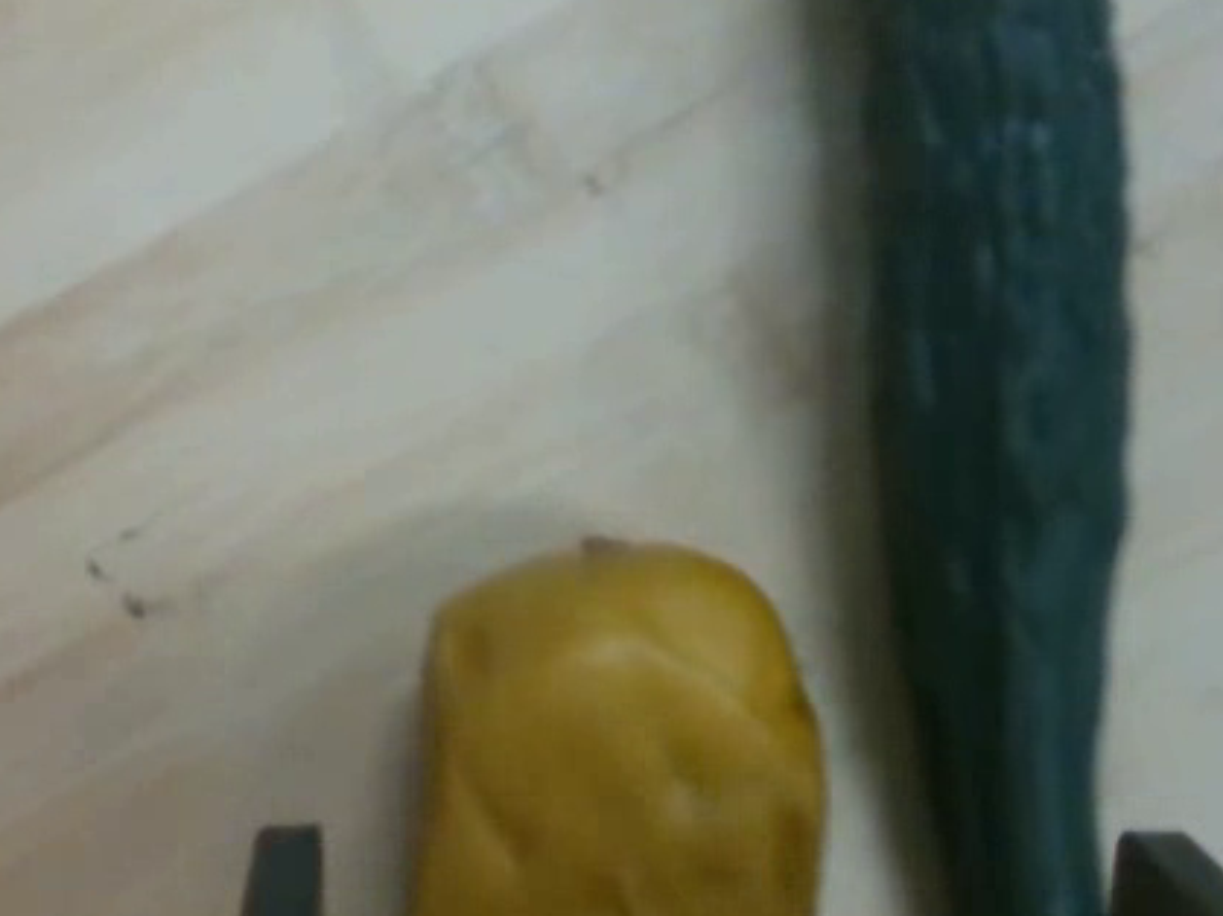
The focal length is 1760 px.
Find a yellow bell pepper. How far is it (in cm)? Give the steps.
Location: (623, 739)
Endpoints: (423, 850), (820, 853)
Size in the image = sqrt((820 - 423)**2 + (853 - 850)**2) = 397 px
Physical size ~ 4.9 cm
Depth = focal length * physical size / size in the image = 1760 * 4.9 / 397 = 21.7 cm
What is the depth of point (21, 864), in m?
0.263
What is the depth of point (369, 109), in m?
0.275
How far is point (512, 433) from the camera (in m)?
0.269
